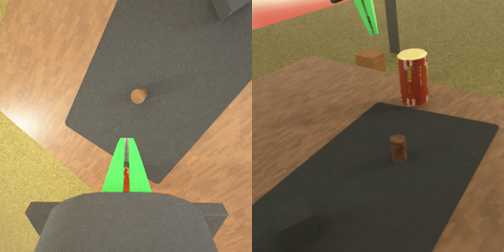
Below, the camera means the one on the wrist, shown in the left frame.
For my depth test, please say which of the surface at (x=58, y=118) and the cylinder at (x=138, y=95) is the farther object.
The surface at (x=58, y=118).
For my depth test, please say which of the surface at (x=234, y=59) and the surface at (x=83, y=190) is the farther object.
The surface at (x=83, y=190).
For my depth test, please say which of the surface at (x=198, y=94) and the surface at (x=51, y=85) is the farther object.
The surface at (x=51, y=85).
